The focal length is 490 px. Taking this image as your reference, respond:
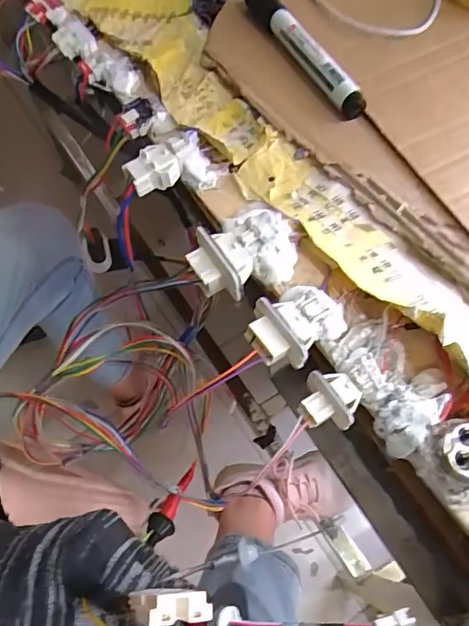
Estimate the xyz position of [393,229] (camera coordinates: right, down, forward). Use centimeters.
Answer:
(9.4, -4.8, 28.9)

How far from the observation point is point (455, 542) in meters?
0.244

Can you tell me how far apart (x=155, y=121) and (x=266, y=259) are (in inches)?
5.30

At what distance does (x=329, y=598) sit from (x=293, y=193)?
85.8cm

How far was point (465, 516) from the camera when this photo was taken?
0.736 feet

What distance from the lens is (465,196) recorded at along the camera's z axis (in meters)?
0.297

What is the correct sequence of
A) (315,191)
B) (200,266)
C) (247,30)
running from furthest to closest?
(247,30)
(315,191)
(200,266)

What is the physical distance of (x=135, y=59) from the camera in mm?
362

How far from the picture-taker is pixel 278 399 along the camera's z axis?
82.3 cm

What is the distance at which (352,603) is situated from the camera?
0.868 meters

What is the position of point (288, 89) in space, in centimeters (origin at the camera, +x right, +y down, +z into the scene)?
(3.7, -14.6, 33.6)

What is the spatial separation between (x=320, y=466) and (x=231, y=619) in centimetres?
50.7

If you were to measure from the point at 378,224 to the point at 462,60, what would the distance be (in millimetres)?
151

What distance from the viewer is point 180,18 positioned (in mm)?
375

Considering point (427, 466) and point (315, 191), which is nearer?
point (427, 466)

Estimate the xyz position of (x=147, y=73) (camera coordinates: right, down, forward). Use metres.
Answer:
(-0.060, -0.165, 0.357)

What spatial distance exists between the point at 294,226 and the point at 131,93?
15.9cm

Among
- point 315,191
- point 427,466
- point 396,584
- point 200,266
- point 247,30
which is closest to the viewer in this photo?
point 427,466

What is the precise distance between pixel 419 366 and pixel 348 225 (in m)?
0.093

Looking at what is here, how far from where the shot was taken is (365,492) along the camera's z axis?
40.6 cm

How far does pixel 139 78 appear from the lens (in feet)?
1.173

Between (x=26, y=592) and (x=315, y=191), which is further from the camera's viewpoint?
(x=315, y=191)

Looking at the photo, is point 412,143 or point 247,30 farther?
point 247,30
